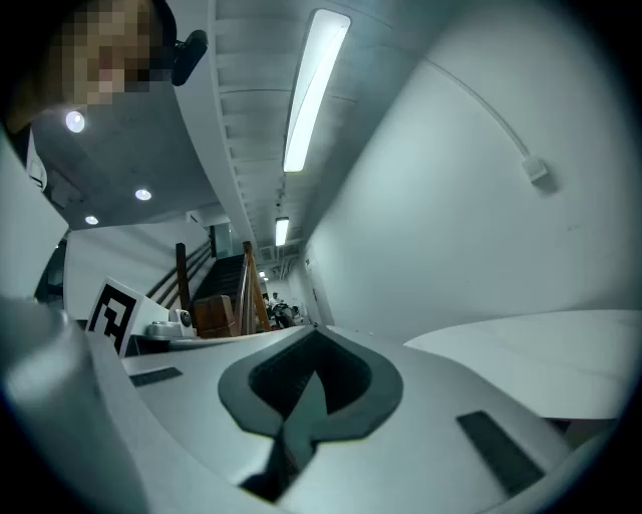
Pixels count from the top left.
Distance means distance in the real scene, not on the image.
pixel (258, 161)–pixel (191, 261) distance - 2.9 m
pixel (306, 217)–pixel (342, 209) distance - 1.5 m
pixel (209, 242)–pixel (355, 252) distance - 4.8 m
